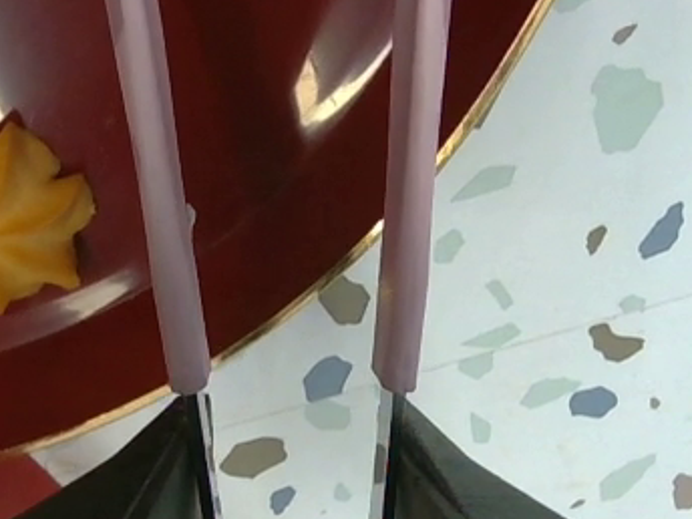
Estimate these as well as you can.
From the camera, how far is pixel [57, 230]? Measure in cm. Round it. 15cm.
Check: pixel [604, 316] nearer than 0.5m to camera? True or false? True.
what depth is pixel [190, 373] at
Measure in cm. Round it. 12cm.
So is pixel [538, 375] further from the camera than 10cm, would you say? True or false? True.
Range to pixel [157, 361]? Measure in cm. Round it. 16cm.
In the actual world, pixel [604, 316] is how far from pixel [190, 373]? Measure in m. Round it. 0.13m.
